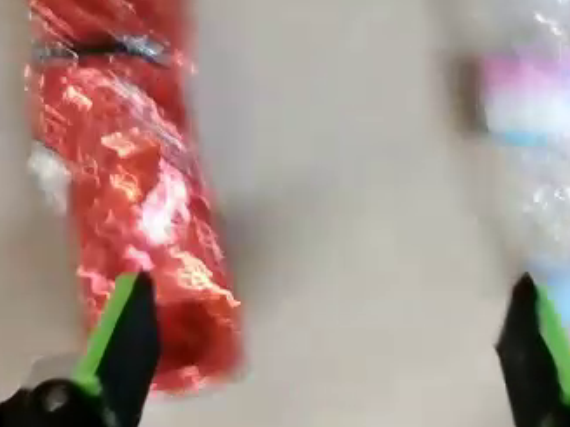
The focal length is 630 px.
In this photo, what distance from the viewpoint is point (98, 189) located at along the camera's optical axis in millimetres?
168

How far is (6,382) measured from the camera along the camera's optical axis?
206mm

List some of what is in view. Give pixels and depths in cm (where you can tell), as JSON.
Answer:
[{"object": "red can", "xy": [128, 176], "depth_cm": 16.9}, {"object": "small clear bottle", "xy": [541, 107]}]

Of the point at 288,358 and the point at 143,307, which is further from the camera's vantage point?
the point at 288,358

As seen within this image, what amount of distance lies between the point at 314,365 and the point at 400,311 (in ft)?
0.143

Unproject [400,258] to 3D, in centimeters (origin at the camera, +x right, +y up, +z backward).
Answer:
(4.8, -1.9, -26.1)

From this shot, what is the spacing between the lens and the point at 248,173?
0.228 meters

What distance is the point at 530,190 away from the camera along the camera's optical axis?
25.2cm

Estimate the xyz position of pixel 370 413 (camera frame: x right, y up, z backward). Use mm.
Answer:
(37, -89, -269)

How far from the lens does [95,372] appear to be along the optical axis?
0.348 feet

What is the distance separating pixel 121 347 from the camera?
0.389 feet

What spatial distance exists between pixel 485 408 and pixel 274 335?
128mm

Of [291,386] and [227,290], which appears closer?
[227,290]

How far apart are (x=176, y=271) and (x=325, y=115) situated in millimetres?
92

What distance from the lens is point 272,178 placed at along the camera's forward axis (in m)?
0.232

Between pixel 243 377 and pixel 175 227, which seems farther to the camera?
pixel 243 377

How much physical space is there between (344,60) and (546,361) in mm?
153

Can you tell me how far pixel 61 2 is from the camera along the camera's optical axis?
15.4 centimetres
